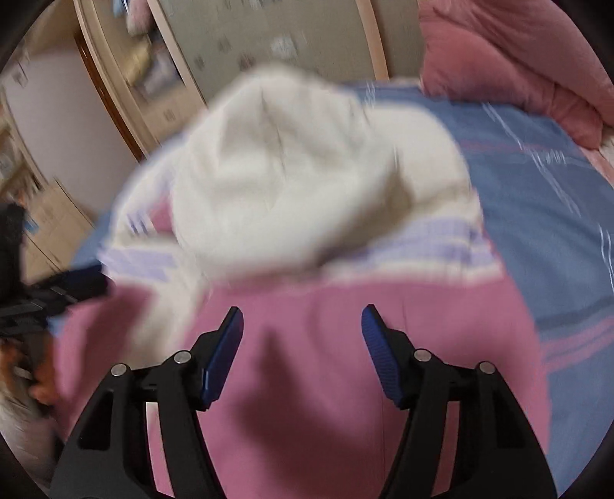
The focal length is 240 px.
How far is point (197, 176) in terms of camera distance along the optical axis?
0.232 metres

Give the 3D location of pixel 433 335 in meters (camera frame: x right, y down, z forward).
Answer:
(0.083, 0.055, 0.128)

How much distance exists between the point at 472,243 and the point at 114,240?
0.495m

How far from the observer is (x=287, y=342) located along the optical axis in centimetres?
15.3

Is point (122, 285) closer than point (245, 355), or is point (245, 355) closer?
point (245, 355)

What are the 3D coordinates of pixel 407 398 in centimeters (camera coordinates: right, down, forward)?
(3.4, 4.8, 6.0)

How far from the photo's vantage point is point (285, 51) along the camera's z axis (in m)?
0.643

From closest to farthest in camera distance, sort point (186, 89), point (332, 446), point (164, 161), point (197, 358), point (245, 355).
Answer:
point (197, 358)
point (332, 446)
point (245, 355)
point (164, 161)
point (186, 89)

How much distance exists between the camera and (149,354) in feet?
0.574

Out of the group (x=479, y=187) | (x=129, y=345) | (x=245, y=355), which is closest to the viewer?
(x=245, y=355)

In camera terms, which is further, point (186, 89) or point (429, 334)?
point (186, 89)

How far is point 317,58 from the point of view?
0.651 metres

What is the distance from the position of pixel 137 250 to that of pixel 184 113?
3.395ft

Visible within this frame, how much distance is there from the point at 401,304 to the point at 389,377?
0.275ft

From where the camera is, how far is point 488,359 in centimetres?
10.0

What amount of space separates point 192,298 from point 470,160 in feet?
1.279

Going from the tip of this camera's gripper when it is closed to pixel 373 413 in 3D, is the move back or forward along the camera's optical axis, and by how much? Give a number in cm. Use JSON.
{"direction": "back", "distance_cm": 2.2}

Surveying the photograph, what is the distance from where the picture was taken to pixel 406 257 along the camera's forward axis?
16.9 centimetres

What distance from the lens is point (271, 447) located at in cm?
10.6

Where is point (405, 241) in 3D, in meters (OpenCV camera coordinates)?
(0.080, -0.007, 0.175)

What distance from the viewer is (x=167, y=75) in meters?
0.782

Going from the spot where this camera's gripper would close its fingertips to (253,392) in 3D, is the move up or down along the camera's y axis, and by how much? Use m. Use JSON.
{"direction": "down", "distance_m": 0.059}

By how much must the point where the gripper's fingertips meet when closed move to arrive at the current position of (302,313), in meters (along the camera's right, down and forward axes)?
(-0.002, 0.009, 0.037)

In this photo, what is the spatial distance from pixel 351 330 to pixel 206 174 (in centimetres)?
20.7

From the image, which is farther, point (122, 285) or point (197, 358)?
point (122, 285)

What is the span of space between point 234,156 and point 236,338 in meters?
0.185

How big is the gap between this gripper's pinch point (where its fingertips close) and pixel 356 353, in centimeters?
4.4
